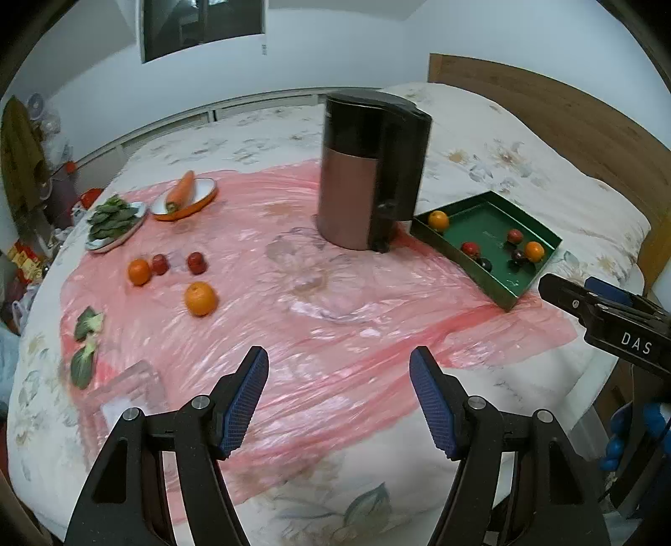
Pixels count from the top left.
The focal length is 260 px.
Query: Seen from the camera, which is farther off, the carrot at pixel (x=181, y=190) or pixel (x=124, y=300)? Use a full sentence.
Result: Checking the carrot at pixel (x=181, y=190) against pixel (x=124, y=300), the farther from the camera turns out to be the carrot at pixel (x=181, y=190).
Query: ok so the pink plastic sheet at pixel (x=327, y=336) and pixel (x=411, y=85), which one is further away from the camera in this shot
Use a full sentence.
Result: When the pink plastic sheet at pixel (x=327, y=336) and pixel (x=411, y=85) are compared by camera distance, the farther is pixel (x=411, y=85).
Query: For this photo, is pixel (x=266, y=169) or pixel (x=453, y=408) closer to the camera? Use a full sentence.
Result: In the depth comparison of pixel (x=266, y=169) and pixel (x=453, y=408), the closer one is pixel (x=453, y=408).
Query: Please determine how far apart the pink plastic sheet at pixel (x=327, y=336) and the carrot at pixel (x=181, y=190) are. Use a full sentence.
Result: The direct distance between the pink plastic sheet at pixel (x=327, y=336) and the carrot at pixel (x=181, y=190) works out to 47 cm.
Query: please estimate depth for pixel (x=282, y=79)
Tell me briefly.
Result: The depth of pixel (x=282, y=79) is 145 cm.
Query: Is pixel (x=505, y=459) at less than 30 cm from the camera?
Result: yes
